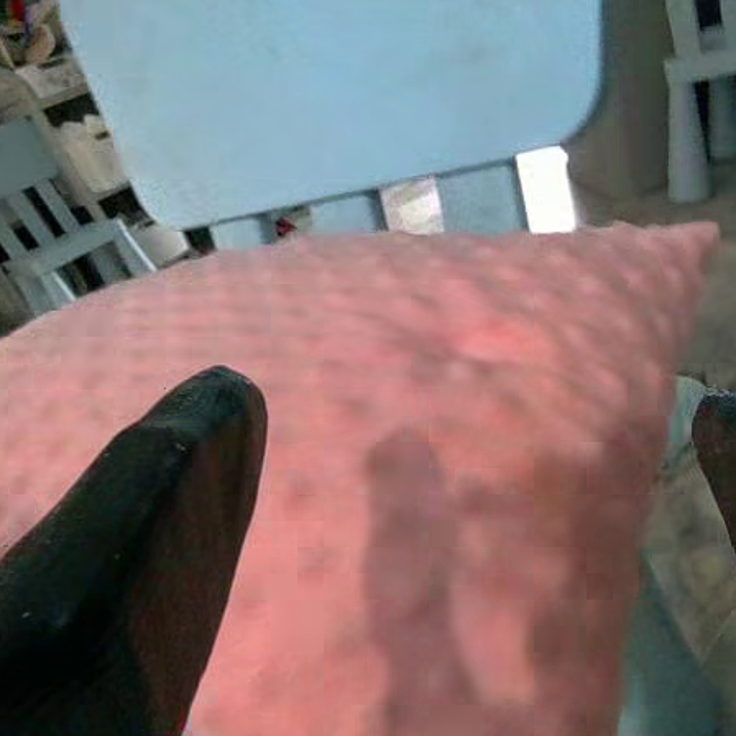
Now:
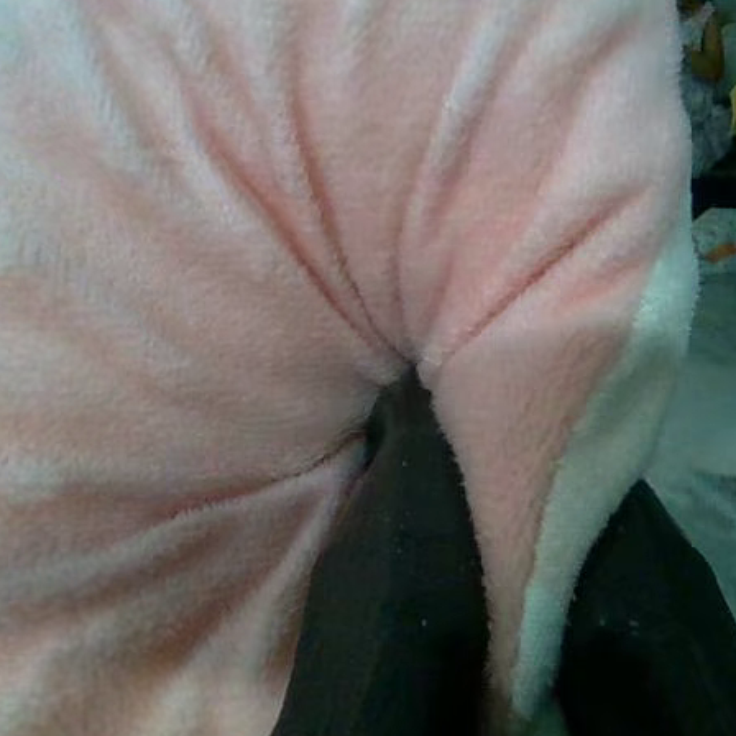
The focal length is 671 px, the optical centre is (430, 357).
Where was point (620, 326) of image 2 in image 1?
moved
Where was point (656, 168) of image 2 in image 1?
moved
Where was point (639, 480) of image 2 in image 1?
on the gripper
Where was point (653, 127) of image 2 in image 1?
moved
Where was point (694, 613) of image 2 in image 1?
on the gripper
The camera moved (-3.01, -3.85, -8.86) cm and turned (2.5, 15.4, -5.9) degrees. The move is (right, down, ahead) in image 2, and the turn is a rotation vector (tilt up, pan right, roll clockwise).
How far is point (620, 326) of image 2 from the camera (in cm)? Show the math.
Same point in image 1: it moved, so can't triangulate
Estimated depth ≈ 6.5 cm
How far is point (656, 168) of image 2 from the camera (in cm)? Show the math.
Same point in image 1: it moved, so can't triangulate
Estimated depth ≈ 7.7 cm
